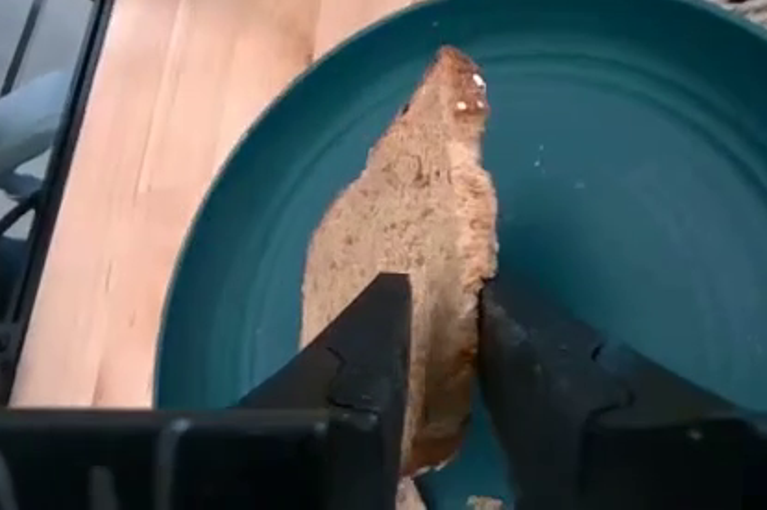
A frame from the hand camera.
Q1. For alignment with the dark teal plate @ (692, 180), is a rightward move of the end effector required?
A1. Yep.

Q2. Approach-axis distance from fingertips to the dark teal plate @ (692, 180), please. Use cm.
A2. Roughly 4.8 centimeters.

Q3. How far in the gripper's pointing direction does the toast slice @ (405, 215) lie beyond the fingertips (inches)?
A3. Roughly 0.4 inches.

